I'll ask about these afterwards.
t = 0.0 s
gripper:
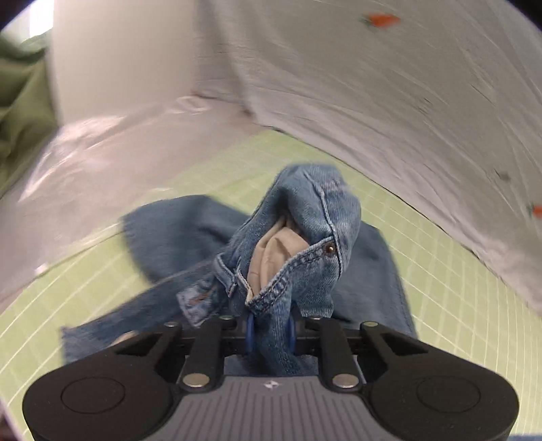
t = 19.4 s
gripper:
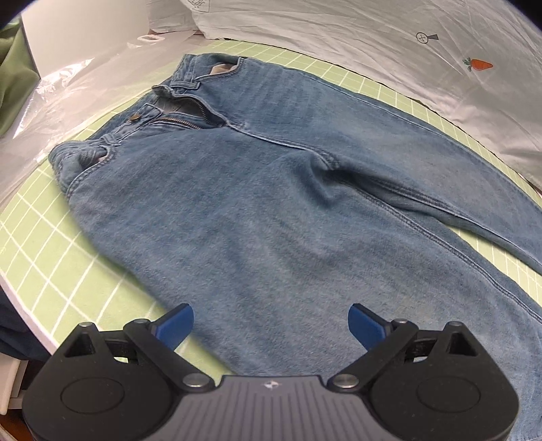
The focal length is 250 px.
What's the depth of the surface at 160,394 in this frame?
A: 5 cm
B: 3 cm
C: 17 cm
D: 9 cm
A
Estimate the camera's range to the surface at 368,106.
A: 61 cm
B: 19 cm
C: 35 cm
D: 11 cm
C
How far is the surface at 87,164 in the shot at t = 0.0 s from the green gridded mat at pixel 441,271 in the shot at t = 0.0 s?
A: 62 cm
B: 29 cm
A
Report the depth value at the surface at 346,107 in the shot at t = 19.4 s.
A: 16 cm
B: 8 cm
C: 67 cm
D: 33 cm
D
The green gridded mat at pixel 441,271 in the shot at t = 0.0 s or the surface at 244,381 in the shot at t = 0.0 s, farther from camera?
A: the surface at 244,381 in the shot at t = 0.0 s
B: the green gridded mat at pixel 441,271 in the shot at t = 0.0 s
B
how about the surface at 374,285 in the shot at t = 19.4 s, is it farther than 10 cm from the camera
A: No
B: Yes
B
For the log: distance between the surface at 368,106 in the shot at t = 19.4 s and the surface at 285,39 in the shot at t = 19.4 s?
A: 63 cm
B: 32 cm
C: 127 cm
B
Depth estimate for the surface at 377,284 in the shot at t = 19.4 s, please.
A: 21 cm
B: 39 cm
A
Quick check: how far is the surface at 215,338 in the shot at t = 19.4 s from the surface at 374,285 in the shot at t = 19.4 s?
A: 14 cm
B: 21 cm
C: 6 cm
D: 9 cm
A
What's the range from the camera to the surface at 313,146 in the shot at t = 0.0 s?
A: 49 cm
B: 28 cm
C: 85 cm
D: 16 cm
A
